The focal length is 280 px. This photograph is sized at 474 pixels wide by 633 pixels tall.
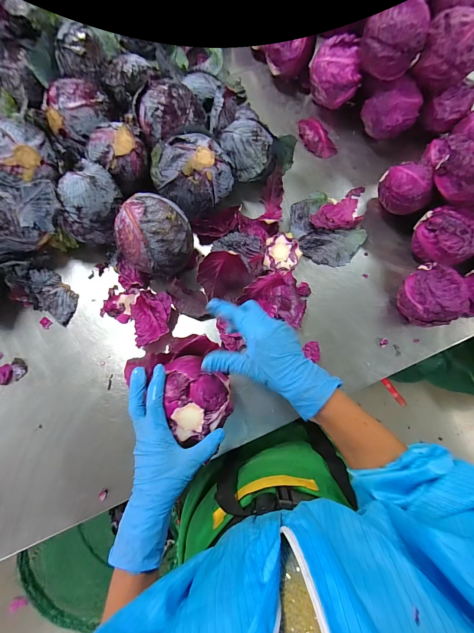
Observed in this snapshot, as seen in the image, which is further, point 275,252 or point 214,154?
point 275,252

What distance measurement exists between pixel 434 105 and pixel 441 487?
2.202ft

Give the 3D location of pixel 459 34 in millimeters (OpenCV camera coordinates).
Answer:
(365, -461, 463)

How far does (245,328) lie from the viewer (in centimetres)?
34.2

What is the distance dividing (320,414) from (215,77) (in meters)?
0.680

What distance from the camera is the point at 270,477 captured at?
36.9 centimetres

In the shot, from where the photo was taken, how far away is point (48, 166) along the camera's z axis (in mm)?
509

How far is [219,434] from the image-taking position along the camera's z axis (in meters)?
0.365

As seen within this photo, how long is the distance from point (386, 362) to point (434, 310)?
115mm

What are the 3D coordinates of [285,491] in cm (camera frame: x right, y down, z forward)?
(5.9, 21.6, 34.9)

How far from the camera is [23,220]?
464mm

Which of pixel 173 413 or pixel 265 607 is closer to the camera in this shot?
pixel 265 607

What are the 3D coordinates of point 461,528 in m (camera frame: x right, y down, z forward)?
(0.185, 0.174, 0.233)

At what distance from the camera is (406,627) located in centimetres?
15.6

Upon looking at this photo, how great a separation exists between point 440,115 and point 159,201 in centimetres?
58.3

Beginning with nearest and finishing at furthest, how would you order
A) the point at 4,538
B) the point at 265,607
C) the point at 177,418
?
1. the point at 265,607
2. the point at 177,418
3. the point at 4,538

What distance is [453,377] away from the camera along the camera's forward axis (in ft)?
3.155

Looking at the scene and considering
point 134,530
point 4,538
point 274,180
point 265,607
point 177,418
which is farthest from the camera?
point 274,180

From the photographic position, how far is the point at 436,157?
1.678 feet

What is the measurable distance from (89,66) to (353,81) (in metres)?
0.522

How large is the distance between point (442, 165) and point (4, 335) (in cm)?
81.5

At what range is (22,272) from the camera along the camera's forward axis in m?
0.523

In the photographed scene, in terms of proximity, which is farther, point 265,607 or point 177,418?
point 177,418
